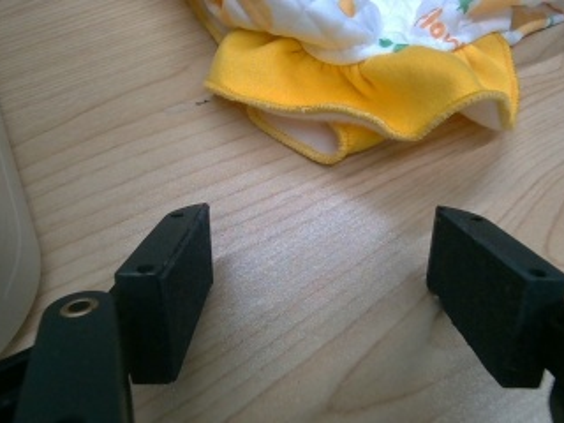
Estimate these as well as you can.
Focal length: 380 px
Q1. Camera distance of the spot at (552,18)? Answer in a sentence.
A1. As far as I can tell, the spot at (552,18) is 16.2 cm from the camera.

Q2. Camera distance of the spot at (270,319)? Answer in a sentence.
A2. As far as I can tell, the spot at (270,319) is 10.1 cm from the camera.

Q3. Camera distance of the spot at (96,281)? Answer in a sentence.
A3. As far as I can tell, the spot at (96,281) is 10.7 cm from the camera.

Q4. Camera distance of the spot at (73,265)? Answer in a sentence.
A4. As far as I can tell, the spot at (73,265) is 10.9 cm from the camera.

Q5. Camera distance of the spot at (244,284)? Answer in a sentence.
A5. As far as I can tell, the spot at (244,284) is 10.6 cm from the camera.

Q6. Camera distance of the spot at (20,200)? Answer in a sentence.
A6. As far as I can tell, the spot at (20,200) is 11.1 cm from the camera.

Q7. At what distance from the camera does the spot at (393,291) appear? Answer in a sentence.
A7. The depth of the spot at (393,291) is 10.5 cm.

